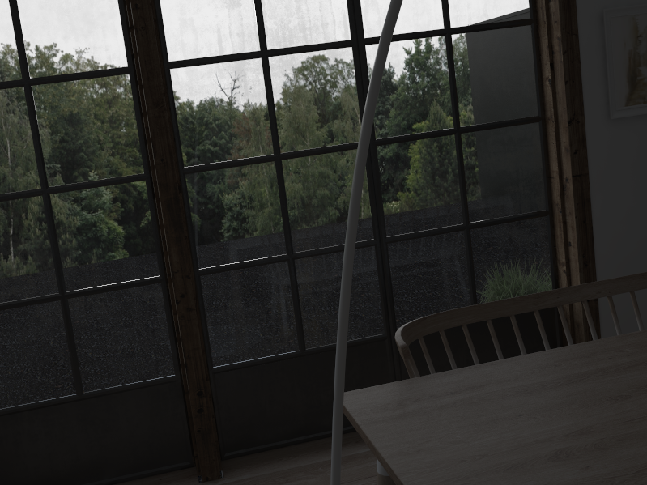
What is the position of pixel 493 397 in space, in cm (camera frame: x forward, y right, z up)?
(173, 40, -36)

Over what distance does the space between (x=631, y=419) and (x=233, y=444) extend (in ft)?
6.44

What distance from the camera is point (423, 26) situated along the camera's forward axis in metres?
3.07

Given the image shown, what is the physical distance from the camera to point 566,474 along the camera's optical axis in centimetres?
138

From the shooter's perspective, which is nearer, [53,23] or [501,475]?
[501,475]

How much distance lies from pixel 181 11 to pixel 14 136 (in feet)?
2.71

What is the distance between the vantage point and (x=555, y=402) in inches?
65.7

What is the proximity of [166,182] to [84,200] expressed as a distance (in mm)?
362

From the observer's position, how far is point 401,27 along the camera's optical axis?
3.05 m

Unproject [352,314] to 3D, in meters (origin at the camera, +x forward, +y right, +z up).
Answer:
(3.20, 0.13, -0.32)

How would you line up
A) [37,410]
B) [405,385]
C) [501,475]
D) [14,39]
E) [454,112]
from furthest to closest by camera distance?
[454,112] → [37,410] → [14,39] → [405,385] → [501,475]

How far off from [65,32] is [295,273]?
1.36 meters

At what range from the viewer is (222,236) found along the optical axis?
2990mm

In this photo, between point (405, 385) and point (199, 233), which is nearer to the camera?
point (405, 385)

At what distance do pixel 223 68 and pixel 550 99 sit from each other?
57.2 inches

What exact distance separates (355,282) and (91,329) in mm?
1139

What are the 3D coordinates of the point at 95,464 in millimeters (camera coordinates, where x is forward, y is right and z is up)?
(3004, -956, -930)

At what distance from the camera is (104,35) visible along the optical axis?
2.73 meters

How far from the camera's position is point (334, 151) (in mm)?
3053

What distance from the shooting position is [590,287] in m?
2.32

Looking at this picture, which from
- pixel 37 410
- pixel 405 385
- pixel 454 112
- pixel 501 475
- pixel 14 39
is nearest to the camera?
pixel 501 475

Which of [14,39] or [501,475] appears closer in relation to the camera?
[501,475]

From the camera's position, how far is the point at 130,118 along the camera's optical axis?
281 centimetres
